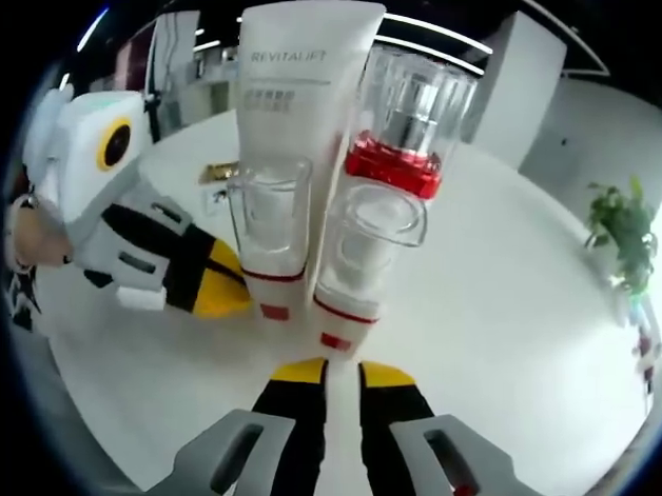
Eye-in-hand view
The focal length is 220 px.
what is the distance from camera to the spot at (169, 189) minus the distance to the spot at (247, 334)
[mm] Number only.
116
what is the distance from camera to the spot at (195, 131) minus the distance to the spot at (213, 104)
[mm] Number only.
-2086
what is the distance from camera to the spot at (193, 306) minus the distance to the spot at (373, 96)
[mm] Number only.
39
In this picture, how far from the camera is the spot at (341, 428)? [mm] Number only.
109
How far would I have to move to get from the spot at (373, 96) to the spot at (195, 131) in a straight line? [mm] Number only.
601
